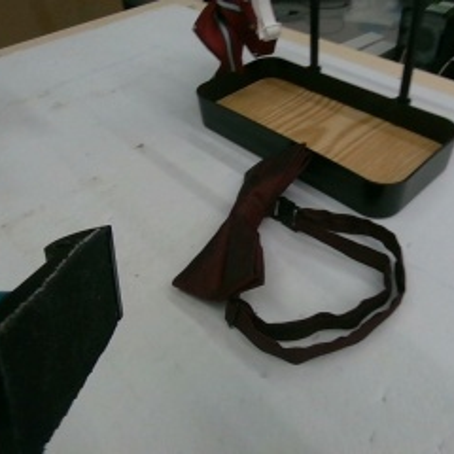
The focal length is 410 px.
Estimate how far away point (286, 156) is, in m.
0.271
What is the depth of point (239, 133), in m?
0.328
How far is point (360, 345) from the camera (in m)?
0.208
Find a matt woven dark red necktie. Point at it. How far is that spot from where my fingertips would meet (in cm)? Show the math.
Where the fingertips would meet: pixel (291, 250), depth ≈ 11.2 cm
Matt woven dark red necktie: pixel (224, 271), depth ≈ 22.4 cm
Ahead = object depth − fingertip depth = 22.4 − 11.2 = 11.2 cm
Right of the fingertips ≈ -2.8 cm
Down from the fingertips ≈ 1.8 cm
Straight-line distance = √(ahead² + right² + down²) = √(11.2² + (-2.8)² + 1.8²) = 11.7 cm
